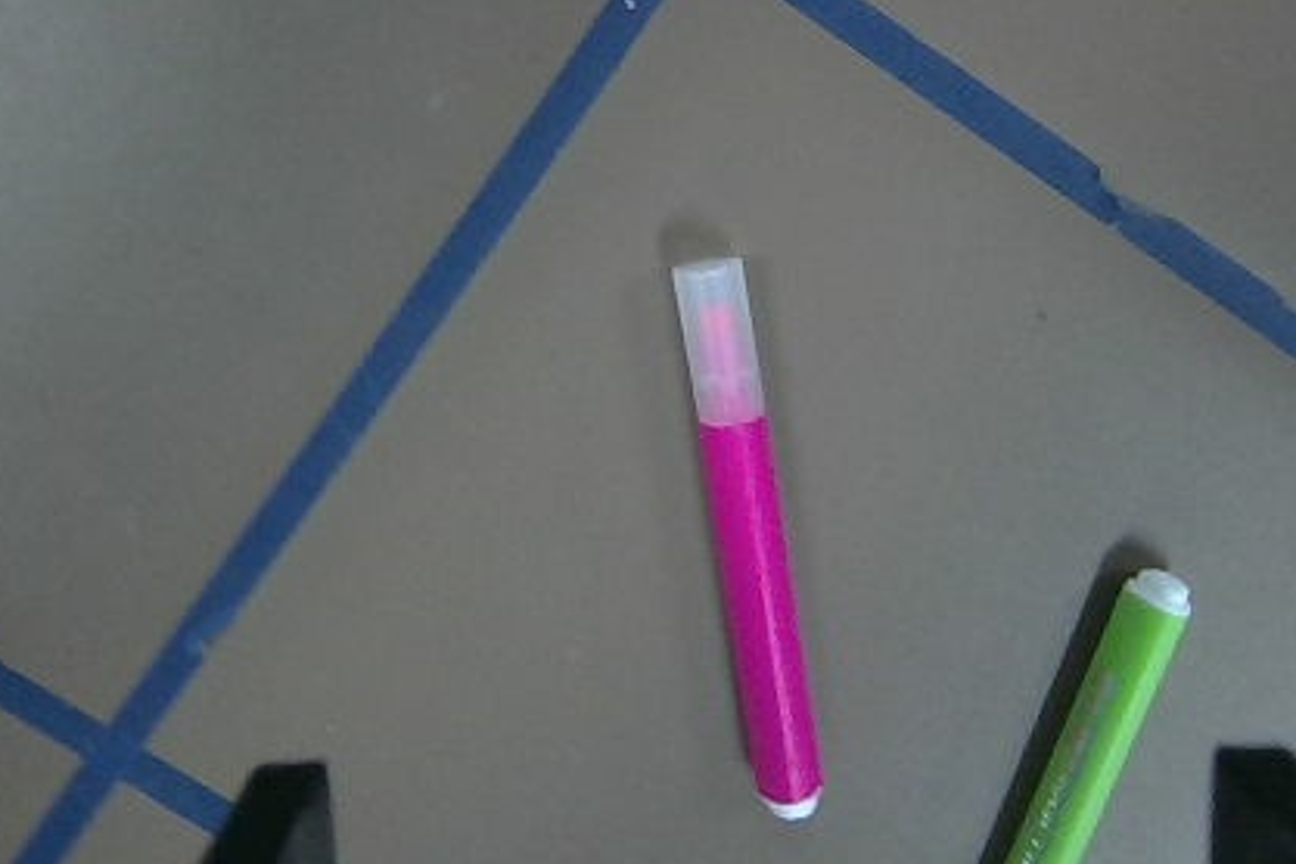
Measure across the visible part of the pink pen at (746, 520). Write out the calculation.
Real span ≈ 13.3 cm
Edges: (706, 263), (794, 819)
Span in pixels = √((794 - 706)² + (819 - 263)²) = 563 px
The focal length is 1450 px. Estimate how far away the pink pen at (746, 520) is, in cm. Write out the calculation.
Distance = focal length × real span / span in pixels = 1450 × 13.3 / 563 = 34.3 cm
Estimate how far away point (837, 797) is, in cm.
34.8
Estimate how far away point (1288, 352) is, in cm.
32.9
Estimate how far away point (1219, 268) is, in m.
0.325
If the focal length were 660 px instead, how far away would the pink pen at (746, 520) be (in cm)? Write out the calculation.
Distance = focal length × real span / span in pixels = 660 × 13.3 / 563 = 15.6 cm
